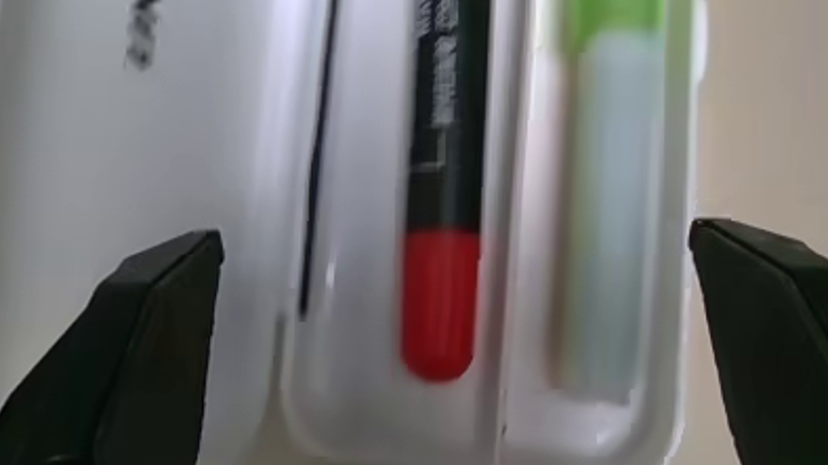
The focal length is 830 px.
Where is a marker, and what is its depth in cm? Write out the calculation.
Location: (452, 9)
Edge pixels: (414, 110), (483, 114)
Size in pixels = √((483 − 414)² + (114 − 110)²) = 69 px
Physical size ≈ 1.6 cm
Distance from the camera = focal length × physical size / size in pixels = 830 × 1.6 / 69 = 19.2 cm
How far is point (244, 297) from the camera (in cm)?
17.7
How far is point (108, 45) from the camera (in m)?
0.14
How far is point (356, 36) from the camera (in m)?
0.20
